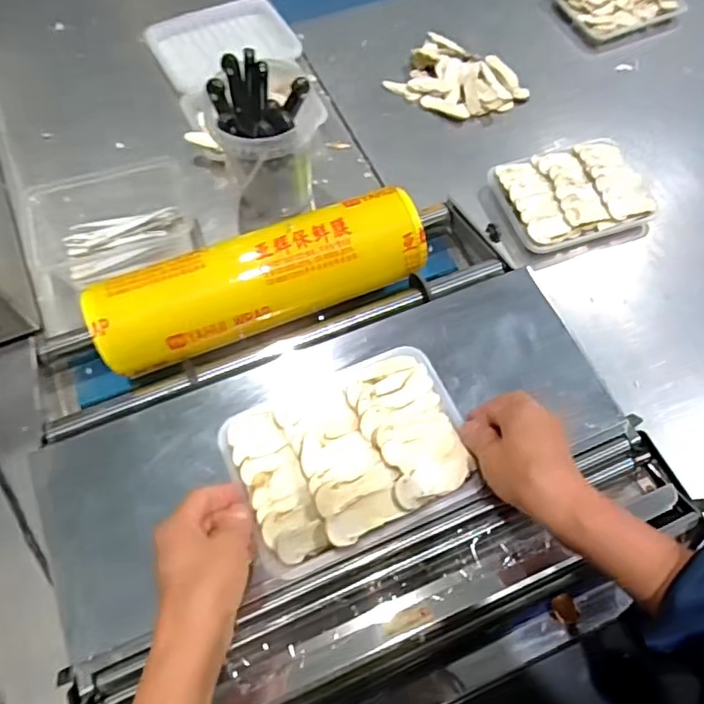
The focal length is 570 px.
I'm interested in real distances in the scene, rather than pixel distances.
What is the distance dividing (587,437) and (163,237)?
20.36 inches

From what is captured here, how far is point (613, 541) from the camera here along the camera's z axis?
326mm

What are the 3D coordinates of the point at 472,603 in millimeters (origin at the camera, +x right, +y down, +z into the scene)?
(89, 186, 405)

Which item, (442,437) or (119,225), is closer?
(442,437)

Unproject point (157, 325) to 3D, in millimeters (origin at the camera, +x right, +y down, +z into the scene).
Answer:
(-172, -23, 520)

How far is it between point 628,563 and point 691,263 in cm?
50.0

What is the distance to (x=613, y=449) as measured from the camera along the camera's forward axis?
0.447 meters

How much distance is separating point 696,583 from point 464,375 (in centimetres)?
24.1

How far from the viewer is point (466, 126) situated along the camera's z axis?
78.3 cm

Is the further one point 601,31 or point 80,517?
point 601,31

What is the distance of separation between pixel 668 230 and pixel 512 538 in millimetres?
487

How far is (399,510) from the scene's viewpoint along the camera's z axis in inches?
16.35

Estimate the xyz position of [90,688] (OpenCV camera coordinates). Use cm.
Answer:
(-17.4, 22.6, 37.6)

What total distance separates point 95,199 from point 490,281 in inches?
19.95

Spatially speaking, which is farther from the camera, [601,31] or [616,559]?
[601,31]

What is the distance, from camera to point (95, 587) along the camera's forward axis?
41.8 cm

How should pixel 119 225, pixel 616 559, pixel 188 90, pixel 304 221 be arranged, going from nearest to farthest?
pixel 616 559
pixel 304 221
pixel 119 225
pixel 188 90

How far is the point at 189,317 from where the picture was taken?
1.722ft

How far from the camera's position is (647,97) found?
0.779 meters

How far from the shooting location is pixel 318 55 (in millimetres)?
867

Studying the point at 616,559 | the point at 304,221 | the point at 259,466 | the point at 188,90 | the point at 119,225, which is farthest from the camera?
the point at 188,90

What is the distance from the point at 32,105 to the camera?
837 mm

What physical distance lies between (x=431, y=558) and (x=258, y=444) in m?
0.156
